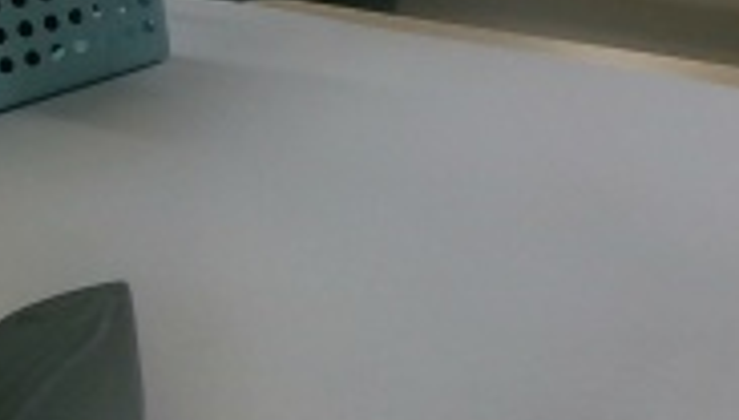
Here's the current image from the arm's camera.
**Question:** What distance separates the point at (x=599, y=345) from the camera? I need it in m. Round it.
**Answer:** 0.25 meters

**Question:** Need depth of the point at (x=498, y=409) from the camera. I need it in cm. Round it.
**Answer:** 23 centimeters

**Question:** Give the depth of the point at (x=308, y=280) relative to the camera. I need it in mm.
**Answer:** 302 millimeters

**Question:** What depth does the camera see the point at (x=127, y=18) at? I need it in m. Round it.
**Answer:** 0.53 meters

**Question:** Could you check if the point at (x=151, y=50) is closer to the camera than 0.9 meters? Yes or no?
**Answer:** Yes

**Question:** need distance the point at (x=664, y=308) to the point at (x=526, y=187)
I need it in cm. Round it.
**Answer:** 10 centimeters

